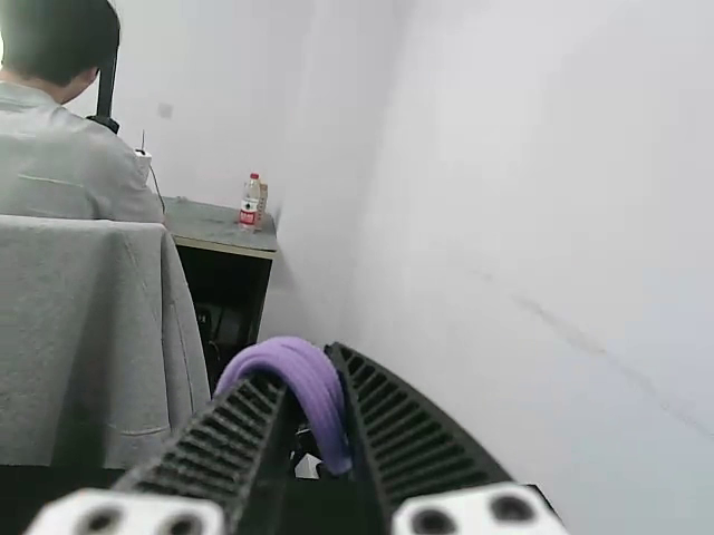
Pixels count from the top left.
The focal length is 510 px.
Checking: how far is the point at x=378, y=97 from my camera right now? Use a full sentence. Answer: Along the camera's viewing axis, the point at x=378, y=97 is 1758 millimetres out.
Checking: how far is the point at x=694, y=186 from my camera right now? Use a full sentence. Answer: Along the camera's viewing axis, the point at x=694, y=186 is 581 millimetres out.
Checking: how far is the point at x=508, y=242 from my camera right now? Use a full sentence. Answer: Along the camera's viewing axis, the point at x=508, y=242 is 914 millimetres out.
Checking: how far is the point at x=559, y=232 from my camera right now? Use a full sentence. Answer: Along the camera's viewing axis, the point at x=559, y=232 is 786 millimetres out.
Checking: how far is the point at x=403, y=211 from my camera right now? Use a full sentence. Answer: Along the camera's viewing axis, the point at x=403, y=211 is 1417 millimetres out.
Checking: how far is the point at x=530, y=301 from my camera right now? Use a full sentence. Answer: Along the camera's viewing axis, the point at x=530, y=301 is 822 millimetres out.
